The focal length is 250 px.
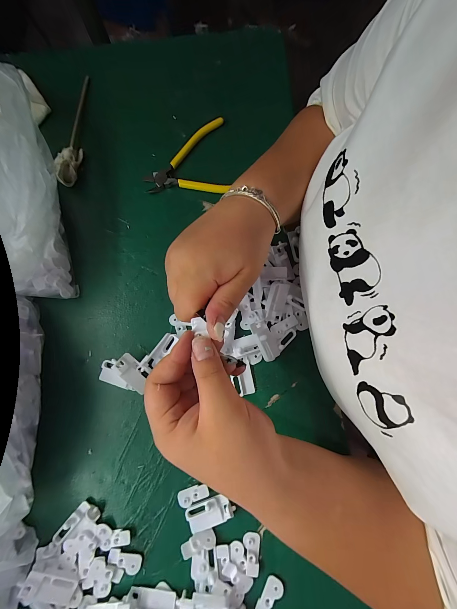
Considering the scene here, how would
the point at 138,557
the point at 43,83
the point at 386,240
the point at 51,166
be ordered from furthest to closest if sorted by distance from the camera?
the point at 43,83, the point at 51,166, the point at 138,557, the point at 386,240

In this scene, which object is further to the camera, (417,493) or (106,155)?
(106,155)

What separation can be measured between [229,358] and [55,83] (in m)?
0.487

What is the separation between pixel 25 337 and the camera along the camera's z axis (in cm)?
28.0

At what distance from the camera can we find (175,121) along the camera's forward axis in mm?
367

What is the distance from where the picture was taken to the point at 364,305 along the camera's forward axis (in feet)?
0.646

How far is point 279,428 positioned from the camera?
0.286 m

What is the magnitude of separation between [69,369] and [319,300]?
29.5 centimetres

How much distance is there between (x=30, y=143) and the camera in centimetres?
27.9

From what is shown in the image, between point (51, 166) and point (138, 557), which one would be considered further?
point (51, 166)

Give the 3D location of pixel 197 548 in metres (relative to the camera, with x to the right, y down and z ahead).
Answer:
(-0.031, 0.246, 0.256)

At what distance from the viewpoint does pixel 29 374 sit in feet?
0.872

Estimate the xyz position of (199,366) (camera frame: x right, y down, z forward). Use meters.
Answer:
(-0.020, 0.042, 0.174)

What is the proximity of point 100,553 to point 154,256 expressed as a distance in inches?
13.10

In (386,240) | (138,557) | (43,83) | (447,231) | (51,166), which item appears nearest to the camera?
(447,231)

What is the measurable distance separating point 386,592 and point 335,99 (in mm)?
437

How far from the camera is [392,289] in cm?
18.3

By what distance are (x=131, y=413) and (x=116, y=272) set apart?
6.86 inches

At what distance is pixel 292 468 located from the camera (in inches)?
7.10

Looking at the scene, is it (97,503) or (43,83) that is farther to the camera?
(43,83)

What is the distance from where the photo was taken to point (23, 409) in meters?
0.244

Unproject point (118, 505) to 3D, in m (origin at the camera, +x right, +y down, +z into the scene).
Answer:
(-0.119, 0.218, 0.274)

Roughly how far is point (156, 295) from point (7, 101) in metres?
0.250
